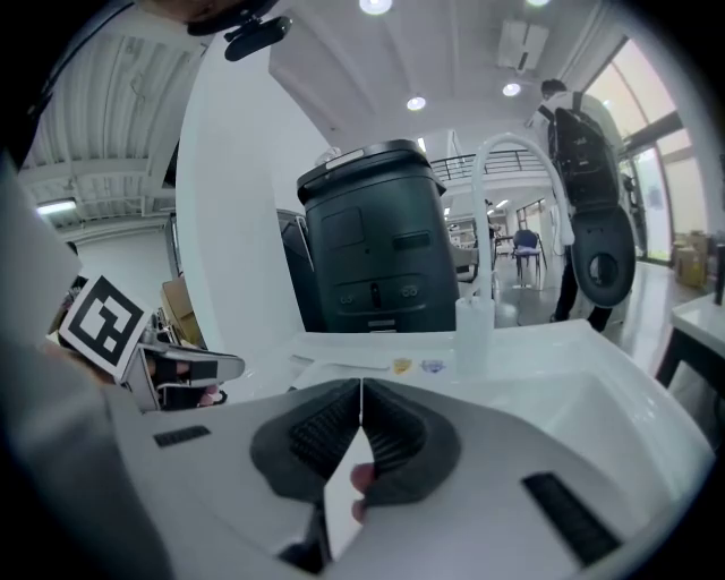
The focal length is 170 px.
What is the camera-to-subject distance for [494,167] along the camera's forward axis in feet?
12.016

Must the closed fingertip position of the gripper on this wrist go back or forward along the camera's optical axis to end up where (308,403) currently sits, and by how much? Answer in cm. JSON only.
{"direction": "back", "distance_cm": 3.6}

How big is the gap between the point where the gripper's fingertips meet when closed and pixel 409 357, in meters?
0.230

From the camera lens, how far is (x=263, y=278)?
0.412 m

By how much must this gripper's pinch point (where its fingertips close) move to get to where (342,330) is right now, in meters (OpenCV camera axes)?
(-0.076, 0.099, 0.556)

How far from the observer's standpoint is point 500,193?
3896mm

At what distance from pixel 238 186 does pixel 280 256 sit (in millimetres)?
225

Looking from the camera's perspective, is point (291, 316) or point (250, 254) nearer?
point (250, 254)

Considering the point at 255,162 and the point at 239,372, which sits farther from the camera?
the point at 255,162

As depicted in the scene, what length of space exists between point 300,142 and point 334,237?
2.330 metres

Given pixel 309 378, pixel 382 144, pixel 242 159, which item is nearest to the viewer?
pixel 309 378

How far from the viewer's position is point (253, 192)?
0.382 metres

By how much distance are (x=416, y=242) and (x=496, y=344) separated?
36.7 cm

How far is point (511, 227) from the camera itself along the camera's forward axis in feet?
13.146

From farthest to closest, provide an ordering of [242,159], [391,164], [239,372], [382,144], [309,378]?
[391,164] → [382,144] → [242,159] → [309,378] → [239,372]

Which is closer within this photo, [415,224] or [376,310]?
[415,224]

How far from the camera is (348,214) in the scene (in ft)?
1.801

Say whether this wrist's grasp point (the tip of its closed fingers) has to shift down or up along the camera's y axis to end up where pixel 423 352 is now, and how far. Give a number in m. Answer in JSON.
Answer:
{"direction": "down", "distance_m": 0.063}

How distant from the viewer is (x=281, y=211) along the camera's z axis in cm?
84.0

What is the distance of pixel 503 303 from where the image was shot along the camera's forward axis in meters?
1.560

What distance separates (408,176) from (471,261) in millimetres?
913

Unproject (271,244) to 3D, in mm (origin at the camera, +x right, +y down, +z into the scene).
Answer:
(-262, -135, 441)

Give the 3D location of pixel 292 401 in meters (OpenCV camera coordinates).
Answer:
(-0.034, 0.053, 0.071)

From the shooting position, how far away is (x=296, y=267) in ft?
2.922

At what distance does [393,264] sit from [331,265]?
0.229m

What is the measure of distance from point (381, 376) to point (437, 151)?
6.514 meters

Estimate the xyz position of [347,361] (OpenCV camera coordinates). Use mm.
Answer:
(-34, 142, 331)
